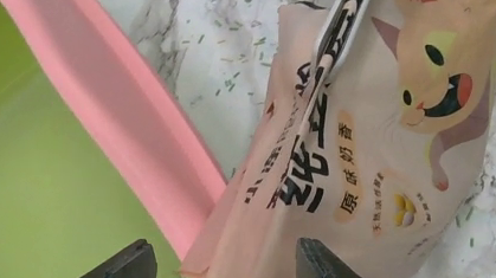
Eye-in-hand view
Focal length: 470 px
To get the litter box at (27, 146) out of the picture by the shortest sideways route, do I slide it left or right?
Left

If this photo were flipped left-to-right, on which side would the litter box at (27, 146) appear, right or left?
Right

